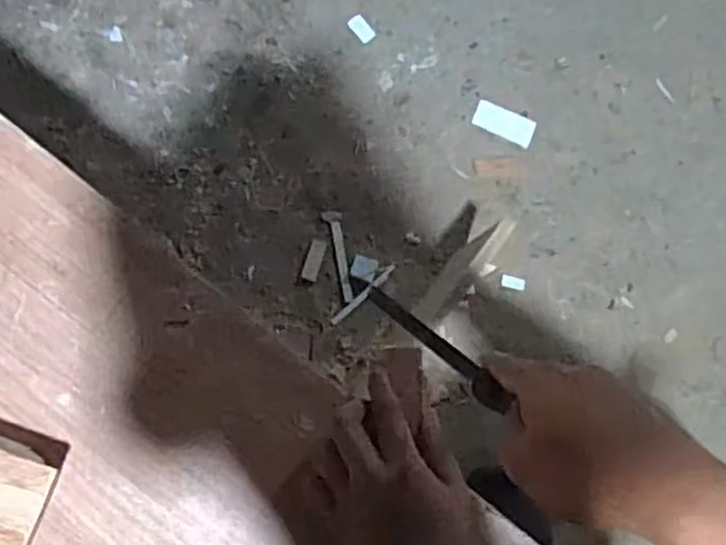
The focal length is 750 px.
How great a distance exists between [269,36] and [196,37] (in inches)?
5.11

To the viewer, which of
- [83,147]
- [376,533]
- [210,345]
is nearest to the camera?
[376,533]

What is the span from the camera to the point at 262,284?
1.28 metres

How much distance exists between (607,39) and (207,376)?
1107 mm

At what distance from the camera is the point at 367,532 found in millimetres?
499

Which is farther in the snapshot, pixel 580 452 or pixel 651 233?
pixel 651 233

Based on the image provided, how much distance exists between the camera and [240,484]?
1.788ft

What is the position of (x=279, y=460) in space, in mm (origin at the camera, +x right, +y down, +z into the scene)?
(-61, 137, 547)

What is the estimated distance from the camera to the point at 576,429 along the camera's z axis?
13.62 inches

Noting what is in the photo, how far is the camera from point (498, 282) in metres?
1.32

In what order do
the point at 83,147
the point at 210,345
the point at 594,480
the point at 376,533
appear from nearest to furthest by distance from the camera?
the point at 594,480
the point at 376,533
the point at 210,345
the point at 83,147

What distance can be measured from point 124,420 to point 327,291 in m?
0.75

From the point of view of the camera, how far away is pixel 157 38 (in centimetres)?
132.5

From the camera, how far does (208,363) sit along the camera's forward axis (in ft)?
1.79

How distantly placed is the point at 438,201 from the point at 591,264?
29.6cm

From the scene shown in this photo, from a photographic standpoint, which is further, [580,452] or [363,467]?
[363,467]

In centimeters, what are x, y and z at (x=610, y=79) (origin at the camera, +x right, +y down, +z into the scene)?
(44.7, -34.9, 135.6)

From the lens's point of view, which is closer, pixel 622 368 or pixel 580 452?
pixel 580 452

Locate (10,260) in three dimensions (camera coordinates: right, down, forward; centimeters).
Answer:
(-25.8, -0.9, 54.9)

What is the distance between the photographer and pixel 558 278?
52.11 inches

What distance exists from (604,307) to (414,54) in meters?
0.56

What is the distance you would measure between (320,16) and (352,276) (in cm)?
47.5

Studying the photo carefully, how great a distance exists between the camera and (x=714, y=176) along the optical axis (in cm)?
137.3
